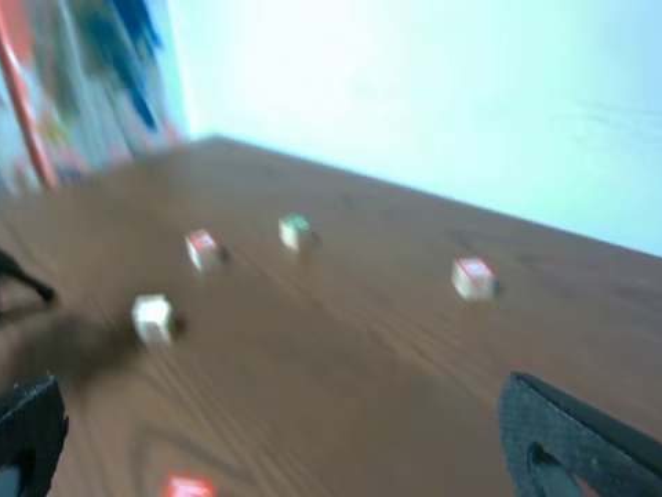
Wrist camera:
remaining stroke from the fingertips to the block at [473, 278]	13.9 inches
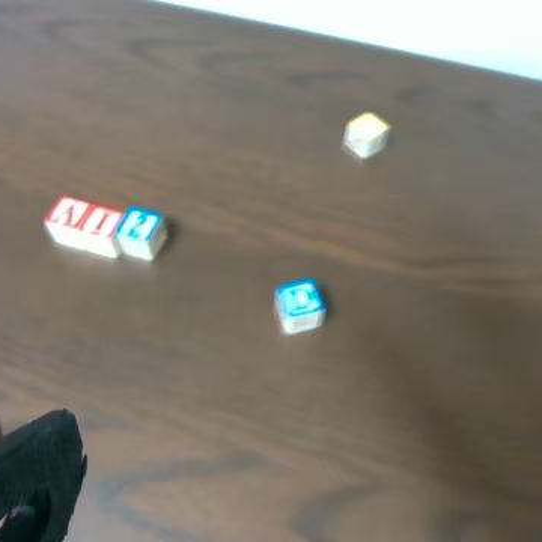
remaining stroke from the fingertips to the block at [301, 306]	10.5 inches
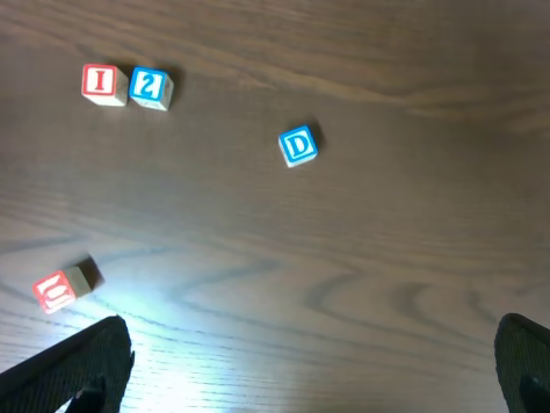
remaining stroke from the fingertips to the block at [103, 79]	11.6 inches
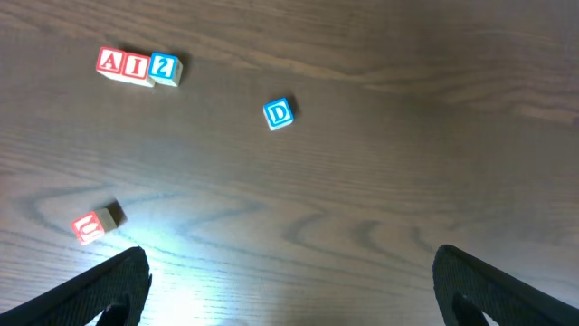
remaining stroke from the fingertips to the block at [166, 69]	11.6 inches
